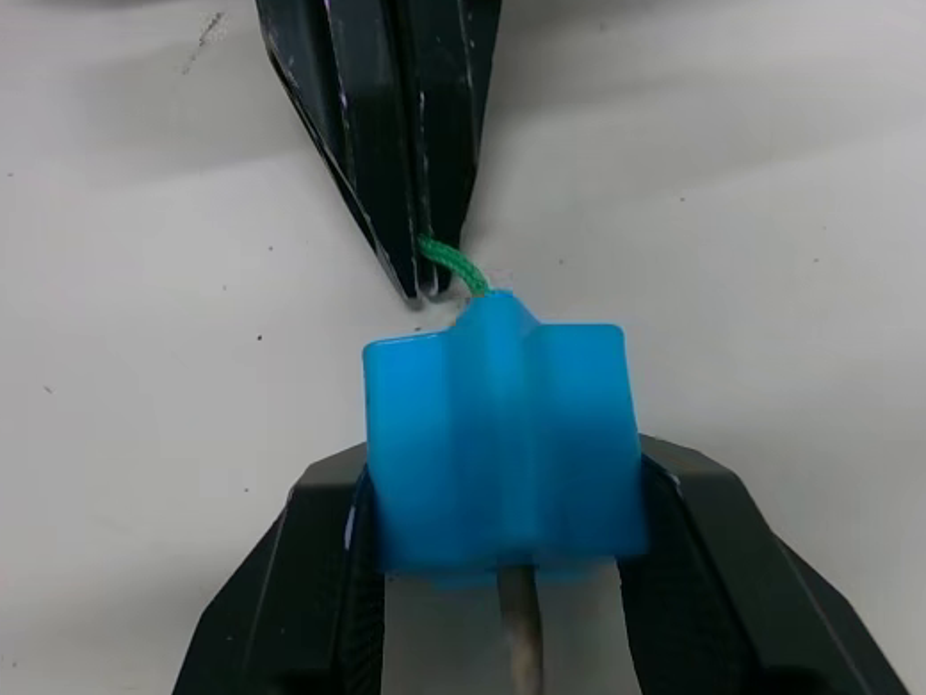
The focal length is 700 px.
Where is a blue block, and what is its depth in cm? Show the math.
Position in the image: (504, 451)
Opposite edges: (491, 295), (512, 563)
Size in pixels = sqrt((512 - 491)^2 + (563 - 295)^2) = 269 px
Actual size ≈ 2.9 cm
Distance from the camera = focal length * actual size / size in pixels = 700 * 2.9 / 269 = 7.5 cm
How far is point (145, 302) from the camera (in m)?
0.11
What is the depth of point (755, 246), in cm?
11.0
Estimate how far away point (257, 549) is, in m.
0.07
